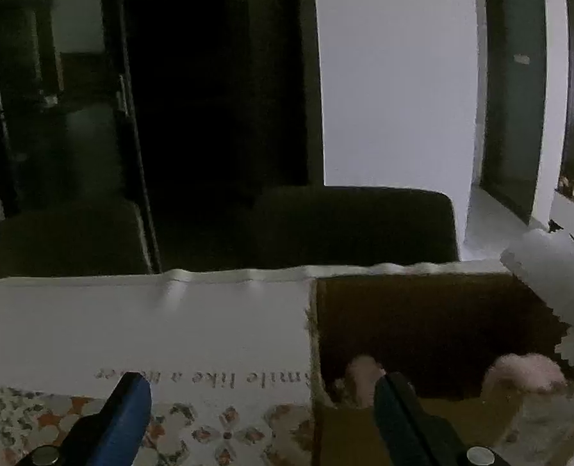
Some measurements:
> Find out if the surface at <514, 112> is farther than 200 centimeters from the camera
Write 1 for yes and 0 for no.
1
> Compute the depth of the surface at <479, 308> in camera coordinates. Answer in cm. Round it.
33 centimeters
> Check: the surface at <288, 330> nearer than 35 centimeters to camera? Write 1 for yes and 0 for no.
0
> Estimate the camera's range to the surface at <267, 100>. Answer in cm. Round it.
147 centimeters
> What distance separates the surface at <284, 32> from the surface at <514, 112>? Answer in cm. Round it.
245 centimeters
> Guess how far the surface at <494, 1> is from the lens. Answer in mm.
2689 millimeters
